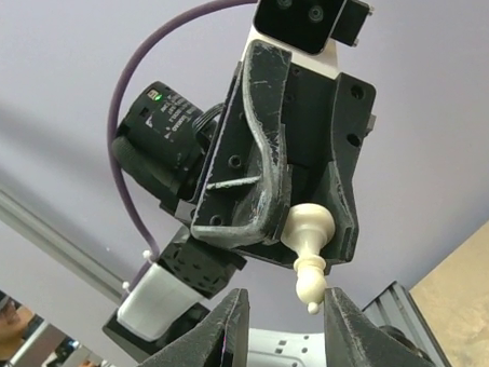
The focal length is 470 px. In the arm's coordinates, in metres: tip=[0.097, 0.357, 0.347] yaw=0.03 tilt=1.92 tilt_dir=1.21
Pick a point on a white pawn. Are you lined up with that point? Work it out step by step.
White pawn: at (309, 230)
Where the gripper would land, going straight down: below the image
Gap right in the image ~ 0.018 m
Gap up in the image ~ 0.012 m
Image right, in the arm's axes = (cos(yaw), sin(yaw)) = (cos(0.03), sin(0.03)) = (1.000, 0.030)
Image up, in the arm's axes = (-sin(yaw), cos(yaw)) = (-0.030, 1.000)
Move = gap right * image right + gap up * image up = 0.018 * (1.000, 0.030) + 0.012 * (-0.030, 1.000) = (0.018, 0.013) m
New position = tip + move = (0.097, 0.357) + (0.018, 0.013) = (0.115, 0.370) m
Distance to move = sqrt(0.018**2 + 0.013**2) = 0.022 m
Lined up (within 0.02 m)? 0.022 >= 0.02, so no
